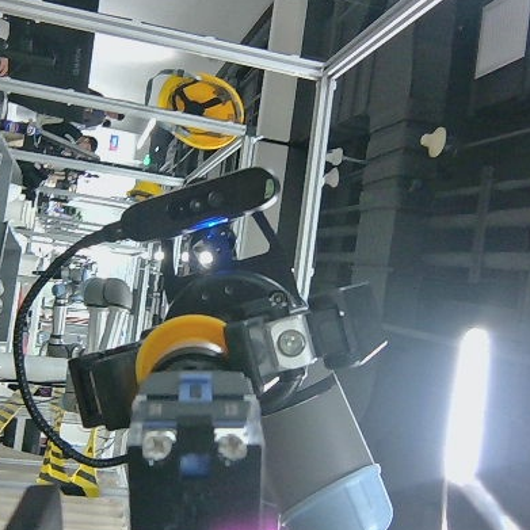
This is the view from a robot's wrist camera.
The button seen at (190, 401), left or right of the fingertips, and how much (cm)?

left: 1.7

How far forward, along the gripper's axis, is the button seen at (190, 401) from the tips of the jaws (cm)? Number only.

7.4

